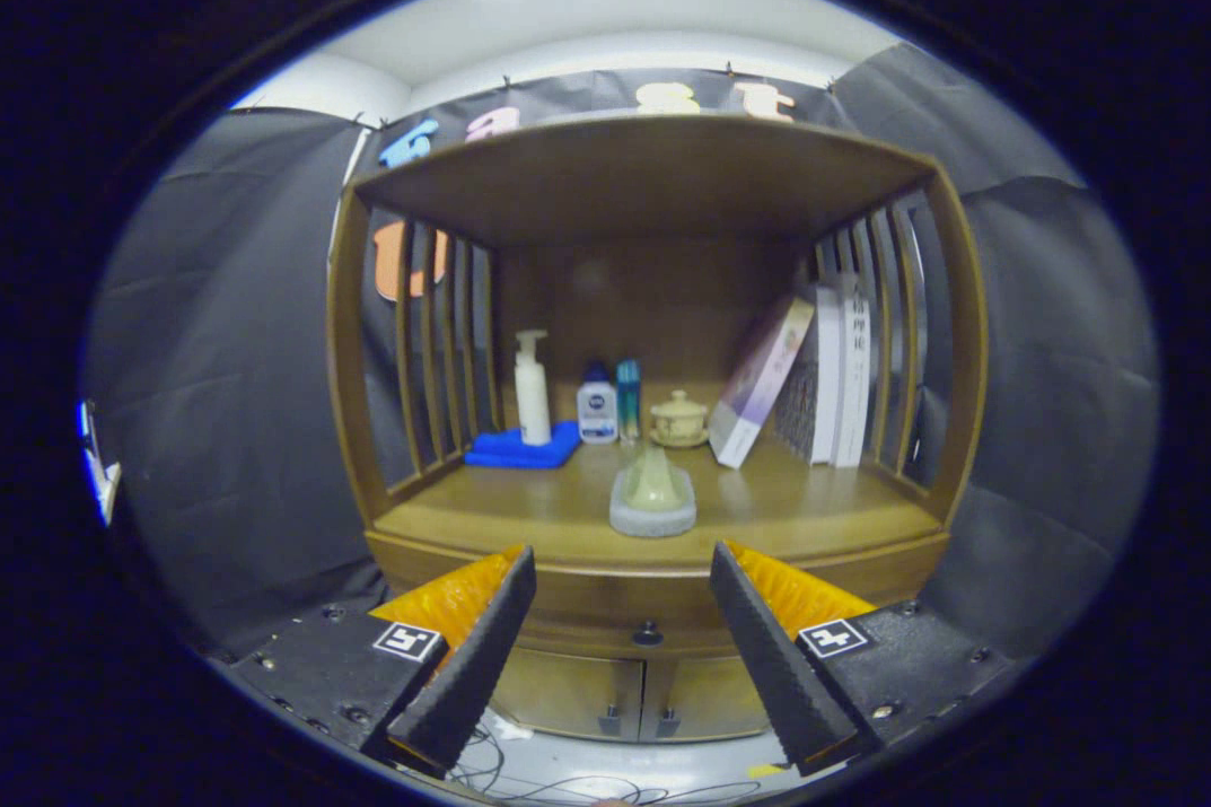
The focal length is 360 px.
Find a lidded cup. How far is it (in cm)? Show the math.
Position in the image: (678, 421)
Edges: (649, 419), (707, 419)
Size in the image = 707 - 649 = 58 px
Actual size ≈ 8.0 cm
Depth = focal length · actual size / size in the image = 360 · 8.0 / 58 = 49.7 cm
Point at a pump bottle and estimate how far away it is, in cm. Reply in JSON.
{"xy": [532, 389], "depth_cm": 50.3}
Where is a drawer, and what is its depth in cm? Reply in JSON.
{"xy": [598, 624], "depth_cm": 23.9}
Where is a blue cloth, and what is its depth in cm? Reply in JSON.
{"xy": [523, 449], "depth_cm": 45.3}
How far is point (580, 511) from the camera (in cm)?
32.3
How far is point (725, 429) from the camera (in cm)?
44.4
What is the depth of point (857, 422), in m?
0.368
